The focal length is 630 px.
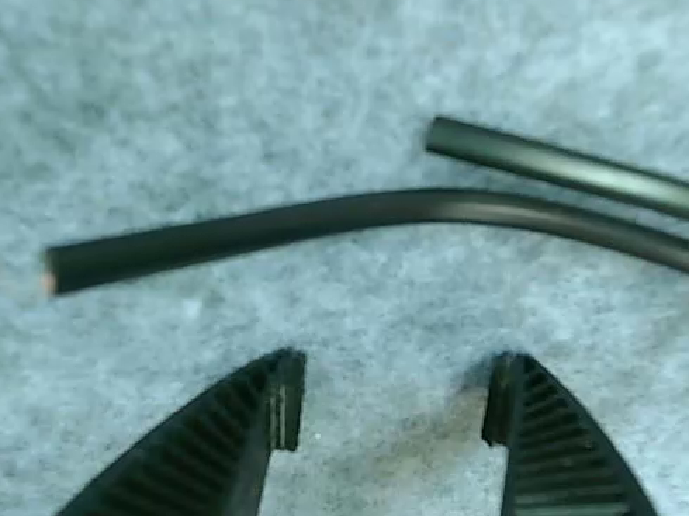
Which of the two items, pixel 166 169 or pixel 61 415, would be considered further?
pixel 61 415

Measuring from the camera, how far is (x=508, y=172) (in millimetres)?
140

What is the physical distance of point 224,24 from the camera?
13.1 centimetres

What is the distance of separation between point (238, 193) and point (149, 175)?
21mm

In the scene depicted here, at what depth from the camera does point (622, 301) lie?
164 mm

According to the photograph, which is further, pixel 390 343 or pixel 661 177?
pixel 390 343

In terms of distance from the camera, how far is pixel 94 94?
0.449 feet

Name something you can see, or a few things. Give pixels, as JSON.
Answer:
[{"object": "cut-end cord", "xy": [51, 280]}]

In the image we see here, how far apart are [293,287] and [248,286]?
0.037 ft

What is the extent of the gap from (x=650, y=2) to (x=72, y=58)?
121 mm

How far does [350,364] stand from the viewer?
0.561 feet

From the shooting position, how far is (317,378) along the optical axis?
0.173 m

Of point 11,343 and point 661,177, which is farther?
point 11,343

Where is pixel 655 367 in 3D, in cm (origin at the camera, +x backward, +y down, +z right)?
(-17.7, 3.0, 8.6)

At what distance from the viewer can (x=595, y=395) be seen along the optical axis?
181mm

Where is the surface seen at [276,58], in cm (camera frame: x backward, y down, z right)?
(-13.5, -4.3, -1.5)

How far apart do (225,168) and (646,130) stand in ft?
0.316

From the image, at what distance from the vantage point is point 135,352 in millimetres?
170
